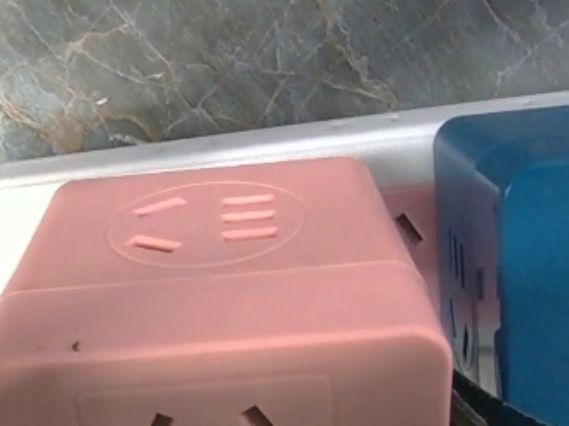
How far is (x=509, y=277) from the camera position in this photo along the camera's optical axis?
0.346 feet

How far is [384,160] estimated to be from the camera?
0.163m

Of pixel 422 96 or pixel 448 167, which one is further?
pixel 422 96

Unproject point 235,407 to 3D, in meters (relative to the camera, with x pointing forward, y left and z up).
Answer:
(0.088, 0.006, -0.023)

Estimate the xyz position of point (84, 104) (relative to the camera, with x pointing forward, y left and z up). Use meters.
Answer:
(0.195, 0.052, 0.028)

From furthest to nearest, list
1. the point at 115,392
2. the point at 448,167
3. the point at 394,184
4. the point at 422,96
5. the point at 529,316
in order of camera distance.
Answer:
the point at 422,96
the point at 394,184
the point at 448,167
the point at 529,316
the point at 115,392

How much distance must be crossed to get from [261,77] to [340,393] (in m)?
0.116

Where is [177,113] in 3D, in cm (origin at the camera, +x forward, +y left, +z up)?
(19.4, 2.8, 2.5)

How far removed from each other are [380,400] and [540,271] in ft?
0.103

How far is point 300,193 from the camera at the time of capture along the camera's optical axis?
0.409 feet

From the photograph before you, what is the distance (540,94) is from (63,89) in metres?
0.118

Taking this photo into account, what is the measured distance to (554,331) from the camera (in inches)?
4.21

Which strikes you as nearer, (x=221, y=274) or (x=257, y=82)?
(x=221, y=274)

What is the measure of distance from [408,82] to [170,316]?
0.115 meters

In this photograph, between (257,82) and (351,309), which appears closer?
(351,309)

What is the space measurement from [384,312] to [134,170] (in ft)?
0.291

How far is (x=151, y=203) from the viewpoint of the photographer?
12.4cm

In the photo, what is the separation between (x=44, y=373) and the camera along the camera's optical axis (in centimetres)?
8.5

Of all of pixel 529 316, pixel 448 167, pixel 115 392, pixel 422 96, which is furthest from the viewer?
pixel 422 96

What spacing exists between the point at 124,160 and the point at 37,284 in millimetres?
74

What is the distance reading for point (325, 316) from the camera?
0.295 feet

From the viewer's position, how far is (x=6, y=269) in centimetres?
17.3

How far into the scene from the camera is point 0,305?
9.6 cm
